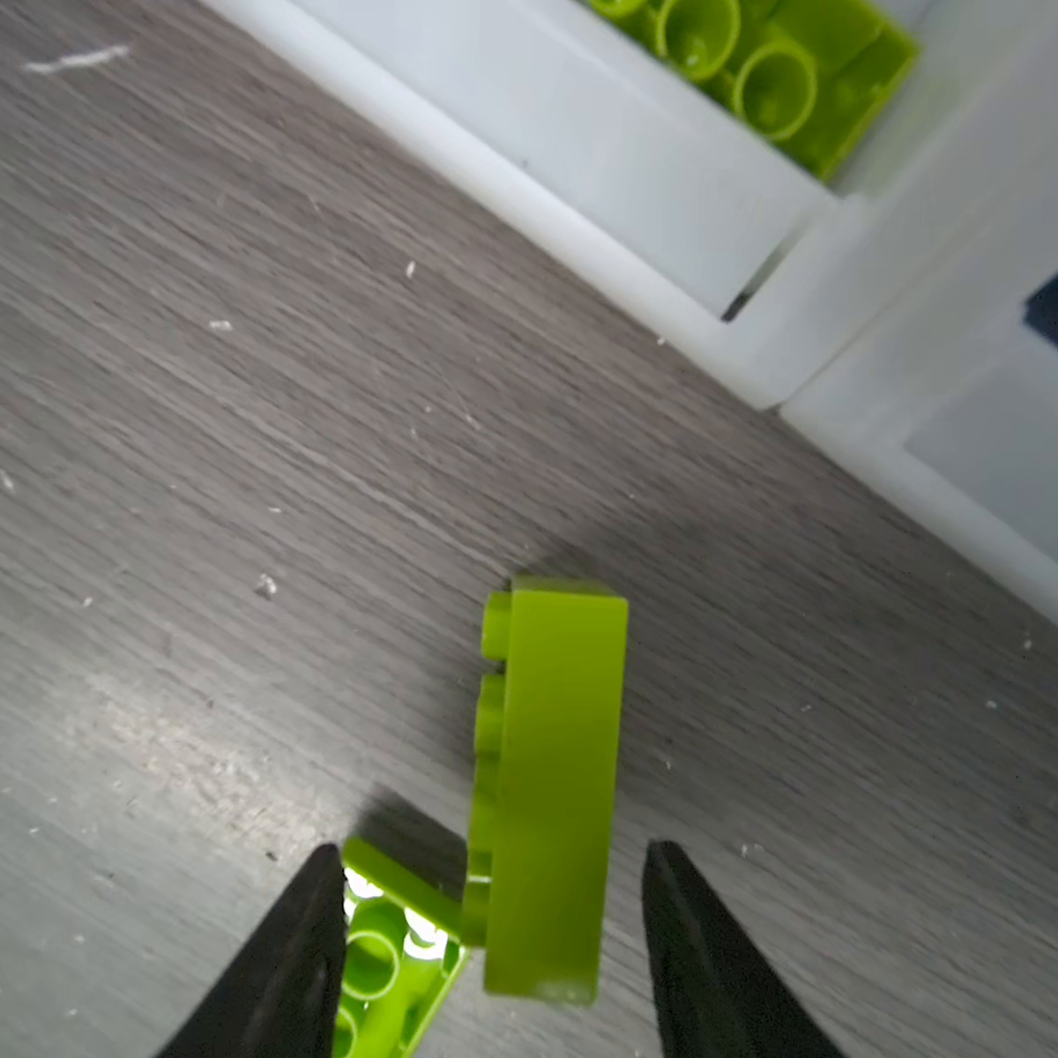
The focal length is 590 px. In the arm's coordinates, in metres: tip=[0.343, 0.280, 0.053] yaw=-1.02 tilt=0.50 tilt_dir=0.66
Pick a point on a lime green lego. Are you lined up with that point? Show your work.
Lime green lego: pixel (803, 63)
Where the gripper would land: (494, 860)
Gap right in the picture ≈ 0.051 m
Gap up in the picture ≈ 0.121 m
Picture right, in the arm's axes = (cos(yaw), sin(yaw)) = (cos(-1.02), sin(-1.02)) = (0.523, -0.852)
Picture up, in the arm's axes = (-sin(yaw), cos(yaw)) = (0.852, 0.523)
Move = gap right · picture right + gap up · picture up = 0.051 · (0.523, -0.852) + 0.121 · (0.852, 0.523) = (0.130, 0.020) m
Goal = tip + move = (0.343, 0.280) + (0.130, 0.020) = (0.473, 0.300) m
Length of the move = √(0.130² + 0.020²) = 0.132 m
Lined up (within 0.02 m)? 0.132 ≥ 0.02, so no
